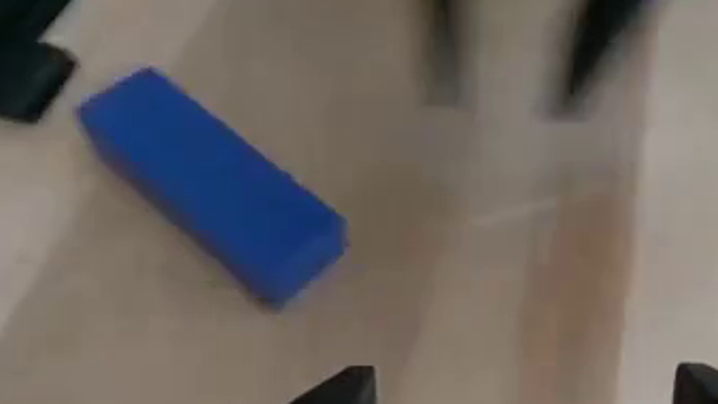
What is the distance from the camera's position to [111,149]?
0.185 meters

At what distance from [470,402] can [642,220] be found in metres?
0.069

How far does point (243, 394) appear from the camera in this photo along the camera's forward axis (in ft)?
0.503

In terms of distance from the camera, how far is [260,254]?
159 millimetres

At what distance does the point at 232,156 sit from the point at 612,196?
0.322 ft

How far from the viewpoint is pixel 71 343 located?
0.543 ft

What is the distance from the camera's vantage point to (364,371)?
103 mm

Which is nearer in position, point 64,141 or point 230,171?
point 230,171

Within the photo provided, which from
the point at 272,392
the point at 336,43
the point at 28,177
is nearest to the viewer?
the point at 272,392

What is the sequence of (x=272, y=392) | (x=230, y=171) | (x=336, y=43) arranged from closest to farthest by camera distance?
1. (x=272, y=392)
2. (x=230, y=171)
3. (x=336, y=43)

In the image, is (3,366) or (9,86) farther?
(9,86)

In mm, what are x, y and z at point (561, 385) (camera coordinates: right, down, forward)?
(45, 41, 146)

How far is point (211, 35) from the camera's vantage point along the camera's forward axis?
0.755 ft

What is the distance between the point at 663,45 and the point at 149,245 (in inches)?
6.44

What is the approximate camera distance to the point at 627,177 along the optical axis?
7.15 inches

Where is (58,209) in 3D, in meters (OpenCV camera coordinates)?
(-0.076, 0.003, 0.190)

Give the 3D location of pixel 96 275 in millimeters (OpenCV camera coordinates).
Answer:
(-63, 18, 176)

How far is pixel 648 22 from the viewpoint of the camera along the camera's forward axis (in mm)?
221

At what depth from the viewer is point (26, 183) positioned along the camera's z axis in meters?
0.197

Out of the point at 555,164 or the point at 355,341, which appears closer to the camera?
the point at 355,341

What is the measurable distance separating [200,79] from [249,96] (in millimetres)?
17

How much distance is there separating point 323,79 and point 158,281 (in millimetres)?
78
